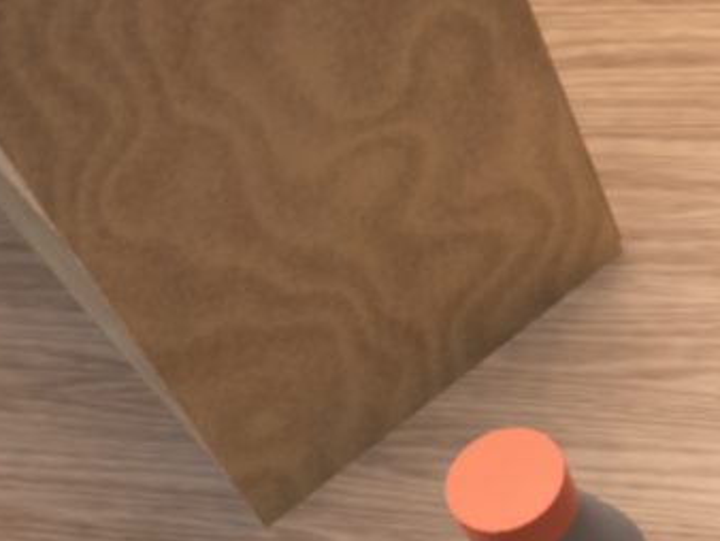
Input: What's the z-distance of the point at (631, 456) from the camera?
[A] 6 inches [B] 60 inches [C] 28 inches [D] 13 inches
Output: [C] 28 inches
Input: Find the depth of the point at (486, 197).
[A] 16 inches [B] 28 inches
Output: [B] 28 inches
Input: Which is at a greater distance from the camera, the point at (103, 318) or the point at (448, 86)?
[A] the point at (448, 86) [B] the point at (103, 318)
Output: [B] the point at (103, 318)
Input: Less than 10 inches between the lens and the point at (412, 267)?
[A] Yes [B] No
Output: [B] No
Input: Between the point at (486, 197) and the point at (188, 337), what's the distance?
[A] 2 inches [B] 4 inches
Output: [B] 4 inches
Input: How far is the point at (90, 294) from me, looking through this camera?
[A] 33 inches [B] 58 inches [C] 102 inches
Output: [A] 33 inches
